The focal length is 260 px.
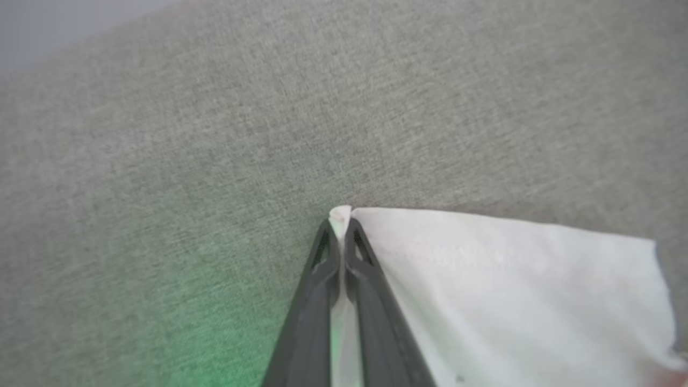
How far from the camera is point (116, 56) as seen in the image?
9.2 centimetres

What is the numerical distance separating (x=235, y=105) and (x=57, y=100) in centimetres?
6.7

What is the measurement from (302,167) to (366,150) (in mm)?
24

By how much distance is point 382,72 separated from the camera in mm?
97

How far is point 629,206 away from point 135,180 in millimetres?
191

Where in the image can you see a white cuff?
(510, 290)

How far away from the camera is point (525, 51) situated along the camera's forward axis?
10.0 cm

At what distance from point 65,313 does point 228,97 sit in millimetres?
99

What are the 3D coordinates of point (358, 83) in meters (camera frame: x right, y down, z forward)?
(0.005, -0.044, 0.096)

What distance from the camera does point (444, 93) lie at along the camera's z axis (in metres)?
0.098

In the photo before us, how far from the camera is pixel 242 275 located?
93 millimetres

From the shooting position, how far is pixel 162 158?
0.092 meters

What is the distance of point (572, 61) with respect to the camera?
101 mm

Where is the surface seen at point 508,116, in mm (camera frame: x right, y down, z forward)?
(62, -33, 100)

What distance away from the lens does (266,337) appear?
0.092m
